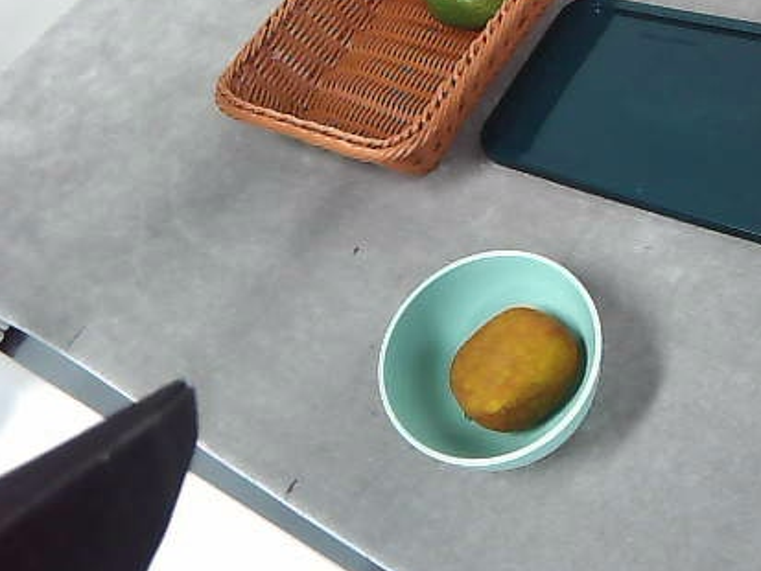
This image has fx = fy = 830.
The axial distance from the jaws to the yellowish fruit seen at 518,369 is 26.7 cm.
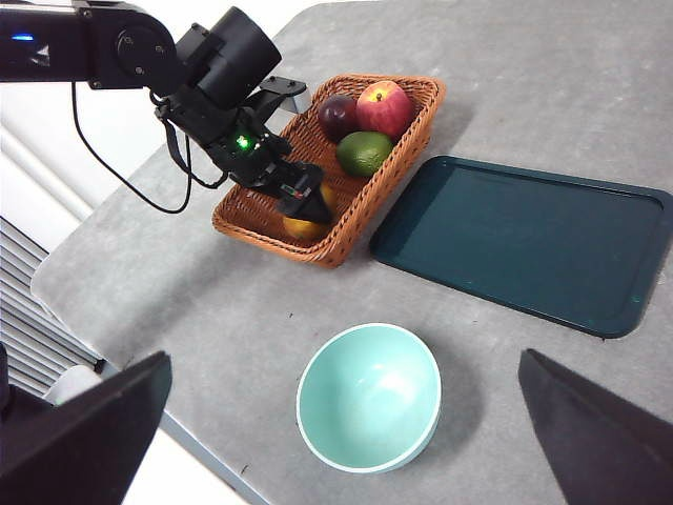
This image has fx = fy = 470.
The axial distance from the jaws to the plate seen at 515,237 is 34.2 cm.
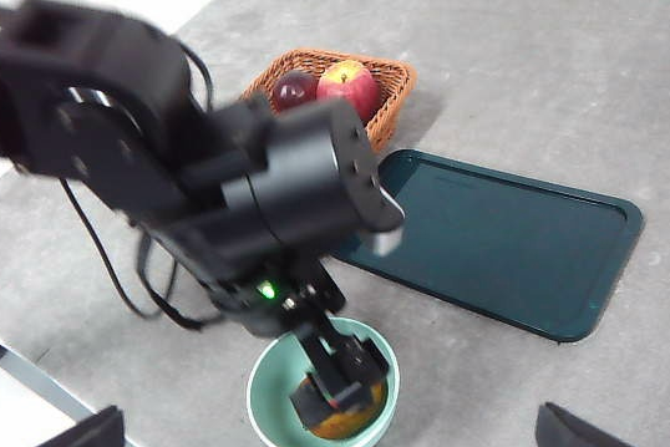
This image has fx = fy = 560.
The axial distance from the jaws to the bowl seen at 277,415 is 27.9 cm.
